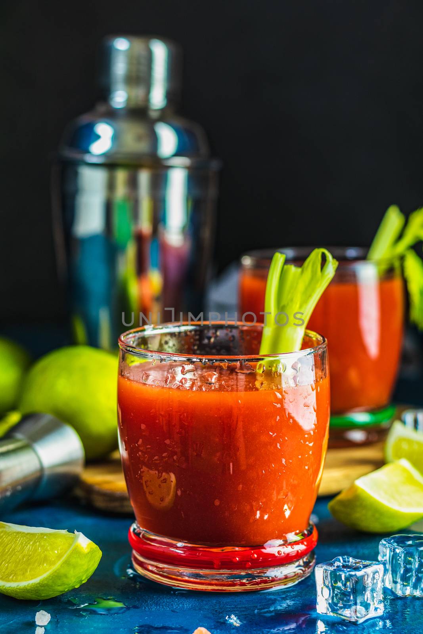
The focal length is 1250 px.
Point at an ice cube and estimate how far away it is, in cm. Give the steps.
Position in the image: (350, 588)
Endpoints: (316, 580), (382, 596)
Size in pixels = √((382 - 316)² + (596 - 580)²) = 68 px
True size ≈ 2.4 cm
Distance from the camera = focal length · true size / size in pixels = 1250 · 2.4 / 68 = 44.1 cm
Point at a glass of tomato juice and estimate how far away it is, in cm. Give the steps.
Position in the image: (221, 453)
Endpoints: (209, 324), (234, 590)
Size in pixels = √((234 - 209)² + (590 - 324)²) = 267 px
True size ≈ 9.6 cm
Distance from the camera = focal length · true size / size in pixels = 1250 · 9.6 / 267 = 44.9 cm
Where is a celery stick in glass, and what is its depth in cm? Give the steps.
Position in the image: (293, 299)
Endpoints: (267, 354), (316, 249)
Size in pixels = √((316 - 267)² + (354 - 249)²) = 116 px
True size ≈ 4.4 cm
Distance from the camera = focal length · true size / size in pixels = 1250 · 4.4 / 116 = 47.4 cm
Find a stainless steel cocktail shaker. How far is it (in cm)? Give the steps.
Position in the image: (134, 198)
Endpoints: (113, 347), (144, 38)
Size in pixels = √((144 - 113)² + (347 - 38)²) = 311 px
True size ≈ 16.4 cm
Distance from the camera = focal length · true size / size in pixels = 1250 · 16.4 / 311 = 65.9 cm
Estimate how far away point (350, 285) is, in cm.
58.7
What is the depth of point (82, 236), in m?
0.664
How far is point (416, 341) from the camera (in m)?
0.858
